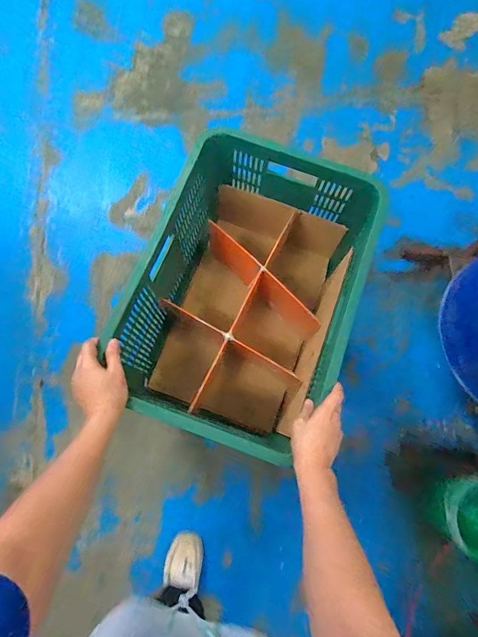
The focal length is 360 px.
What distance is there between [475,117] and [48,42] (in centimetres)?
175.7

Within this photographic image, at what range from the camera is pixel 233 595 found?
96.3 centimetres

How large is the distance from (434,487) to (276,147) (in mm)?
1095

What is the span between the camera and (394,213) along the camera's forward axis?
1328mm

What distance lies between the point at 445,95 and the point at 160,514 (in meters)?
1.886

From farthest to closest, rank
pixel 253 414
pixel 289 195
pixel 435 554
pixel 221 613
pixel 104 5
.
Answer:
pixel 104 5 → pixel 435 554 → pixel 221 613 → pixel 253 414 → pixel 289 195

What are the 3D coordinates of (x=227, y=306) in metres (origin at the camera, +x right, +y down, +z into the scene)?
(-0.028, -0.031, 0.897)

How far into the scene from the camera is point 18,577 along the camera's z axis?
0.959 feet

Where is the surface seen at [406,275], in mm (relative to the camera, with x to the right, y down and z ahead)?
(562, -146, 1198)

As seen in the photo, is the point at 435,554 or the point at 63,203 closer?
the point at 435,554

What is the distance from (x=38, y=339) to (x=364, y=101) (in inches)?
59.23

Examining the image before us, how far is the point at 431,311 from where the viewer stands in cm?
115.6

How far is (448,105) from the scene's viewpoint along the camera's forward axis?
1472 millimetres

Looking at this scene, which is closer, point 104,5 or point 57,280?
point 57,280

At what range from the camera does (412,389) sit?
3.940ft

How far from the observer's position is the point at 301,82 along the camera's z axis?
1434mm

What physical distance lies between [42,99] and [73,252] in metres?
0.655

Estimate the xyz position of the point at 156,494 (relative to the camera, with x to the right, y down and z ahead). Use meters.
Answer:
(-0.244, 0.518, 1.050)

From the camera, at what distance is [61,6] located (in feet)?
4.906

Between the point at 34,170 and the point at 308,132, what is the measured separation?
1034 mm

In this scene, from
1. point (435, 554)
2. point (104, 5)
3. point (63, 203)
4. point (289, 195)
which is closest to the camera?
point (289, 195)

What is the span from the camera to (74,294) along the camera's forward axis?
1.212 metres

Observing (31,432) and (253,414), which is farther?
(31,432)
